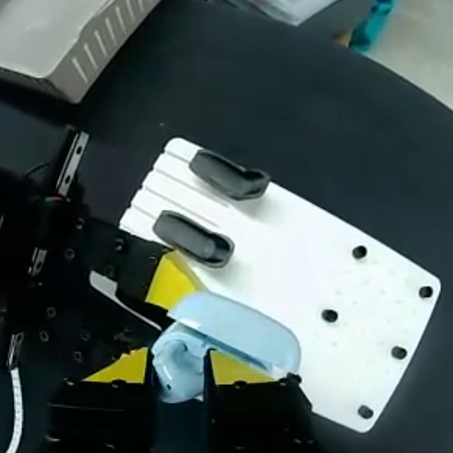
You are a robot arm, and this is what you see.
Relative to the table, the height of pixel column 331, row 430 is 0 cm.
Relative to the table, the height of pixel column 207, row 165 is 3 cm.
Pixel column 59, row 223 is 16 cm above the table.
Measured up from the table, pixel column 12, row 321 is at 15 cm.
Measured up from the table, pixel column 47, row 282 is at 15 cm.
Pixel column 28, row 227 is 16 cm above the table.
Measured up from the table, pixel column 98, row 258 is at 16 cm.
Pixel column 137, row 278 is 16 cm above the table.
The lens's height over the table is 29 cm.
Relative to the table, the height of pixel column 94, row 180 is 0 cm.
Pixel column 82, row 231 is 16 cm above the table.
